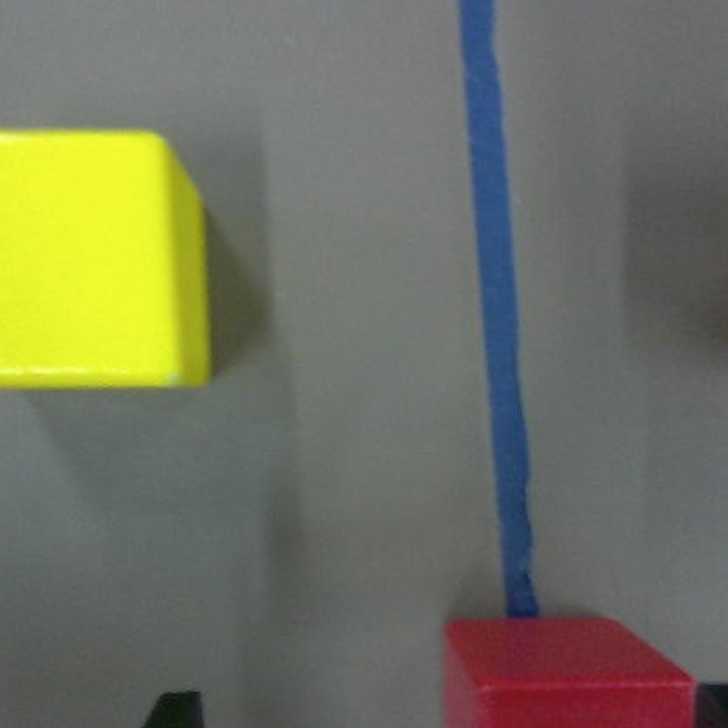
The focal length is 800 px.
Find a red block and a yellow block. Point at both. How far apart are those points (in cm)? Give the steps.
Red block: at (569, 718), depth ≈ 17.3 cm
Yellow block: at (61, 237), depth ≈ 15.5 cm
Offset in the image plane ≈ 14.3 cm
Depth offset = 17.3 − 15.5 = 1.8 cm
Straight-line distance = √(offset in the image plane² + depth offset²) = √(14.3² + 1.8²) = 14.4 cm
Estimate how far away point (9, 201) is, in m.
0.154
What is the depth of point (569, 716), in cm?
17.3
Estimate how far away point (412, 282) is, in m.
0.211
